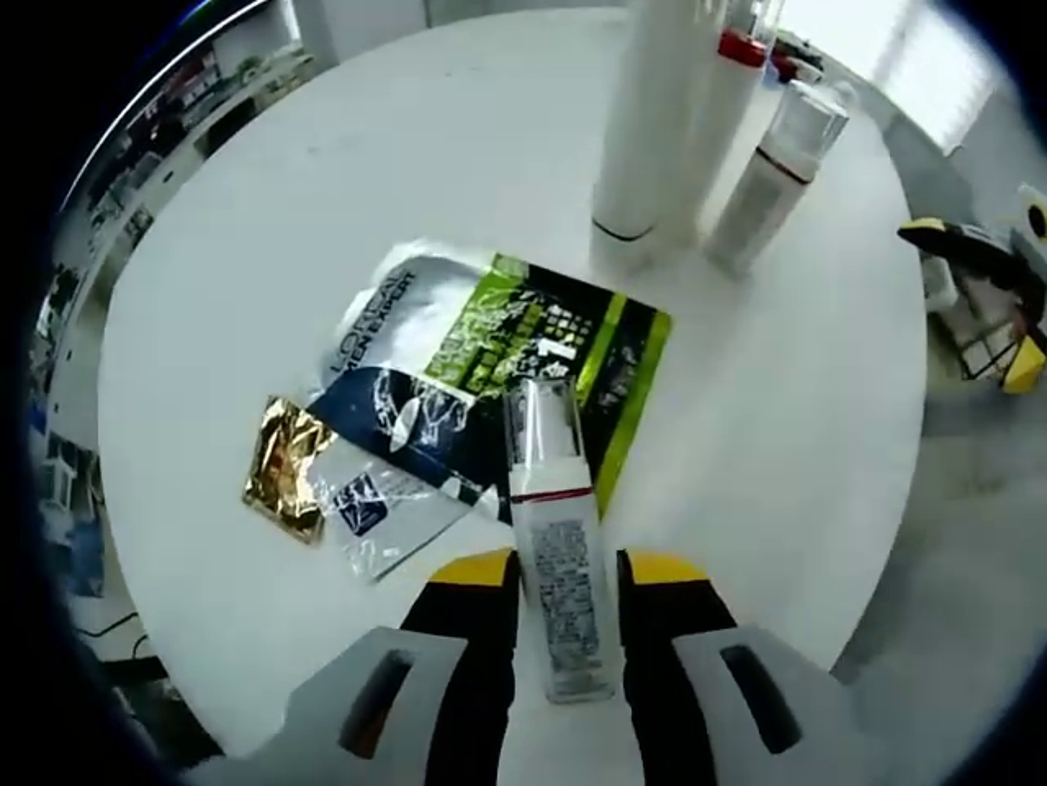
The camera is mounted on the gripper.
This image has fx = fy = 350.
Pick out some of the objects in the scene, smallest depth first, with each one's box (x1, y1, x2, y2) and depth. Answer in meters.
1. white bottle with red band: [506, 380, 618, 702]; 0.105 m
2. gold foil sachet: [242, 396, 335, 544]; 0.129 m

